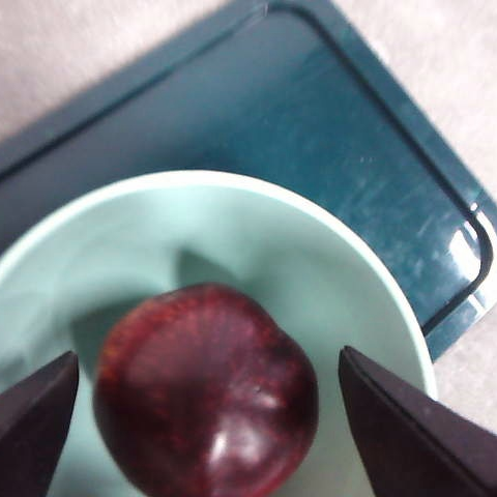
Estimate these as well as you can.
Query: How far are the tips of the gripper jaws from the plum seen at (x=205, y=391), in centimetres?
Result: About 2.0 cm from the plum seen at (x=205, y=391).
